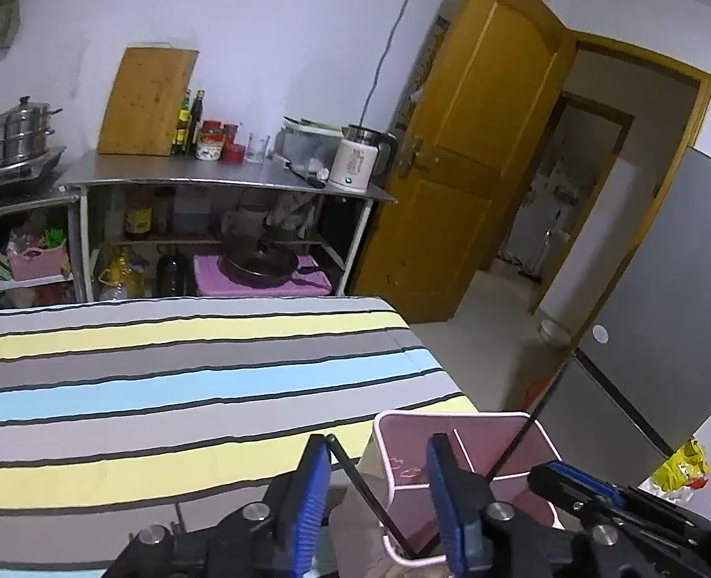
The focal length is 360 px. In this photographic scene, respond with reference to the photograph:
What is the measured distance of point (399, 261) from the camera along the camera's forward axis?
5.481 ft

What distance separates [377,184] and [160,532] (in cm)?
143.6

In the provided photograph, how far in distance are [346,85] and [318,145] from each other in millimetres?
393

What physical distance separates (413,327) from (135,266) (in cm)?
146.7

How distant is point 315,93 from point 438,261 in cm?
103.7

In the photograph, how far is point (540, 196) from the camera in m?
3.28

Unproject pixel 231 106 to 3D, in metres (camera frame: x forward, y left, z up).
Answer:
(1.255, 0.506, 0.763)

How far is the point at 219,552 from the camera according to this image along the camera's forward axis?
5.5 cm

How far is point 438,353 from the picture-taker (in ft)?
6.05

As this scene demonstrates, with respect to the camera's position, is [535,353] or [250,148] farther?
[535,353]

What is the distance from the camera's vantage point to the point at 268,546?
0.06 metres

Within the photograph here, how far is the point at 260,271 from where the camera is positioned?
1.25 meters

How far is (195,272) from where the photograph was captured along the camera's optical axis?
1.25 metres

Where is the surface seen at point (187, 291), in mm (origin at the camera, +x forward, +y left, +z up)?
(1364, 696, 13)

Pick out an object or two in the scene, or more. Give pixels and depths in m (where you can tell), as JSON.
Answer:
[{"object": "wooden door", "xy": [472, 150], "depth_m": 1.491}, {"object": "striped cloth", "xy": [155, 387], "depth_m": 0.330}, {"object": "pink divided utensil holder", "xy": [359, 549], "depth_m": 0.195}, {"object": "black chopstick", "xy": [369, 497]}, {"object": "kettle", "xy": [357, 165], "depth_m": 1.190}, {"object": "steel shelf", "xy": [224, 179], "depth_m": 1.011}]

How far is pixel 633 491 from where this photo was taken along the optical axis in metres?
0.15

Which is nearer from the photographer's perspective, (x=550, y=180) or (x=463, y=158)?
(x=463, y=158)

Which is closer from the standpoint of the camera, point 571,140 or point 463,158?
point 463,158
